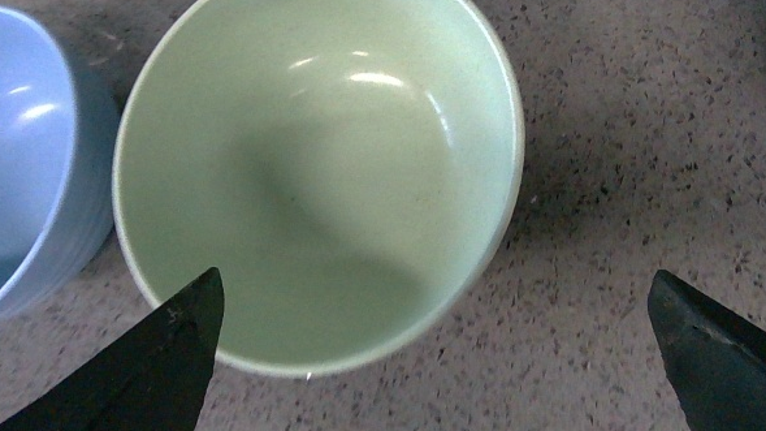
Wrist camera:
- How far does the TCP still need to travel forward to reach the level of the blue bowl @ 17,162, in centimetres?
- 14.4 cm.
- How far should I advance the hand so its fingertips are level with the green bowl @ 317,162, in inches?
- The green bowl @ 317,162 is 4.3 in ahead.
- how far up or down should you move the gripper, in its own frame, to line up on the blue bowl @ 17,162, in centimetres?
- The TCP, moving up or down in gripper coordinates to center on the blue bowl @ 17,162, needs to go 5.5 cm down.
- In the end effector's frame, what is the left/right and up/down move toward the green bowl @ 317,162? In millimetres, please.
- Move the gripper 34 mm to the left and 35 mm down.
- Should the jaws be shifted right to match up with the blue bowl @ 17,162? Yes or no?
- No.
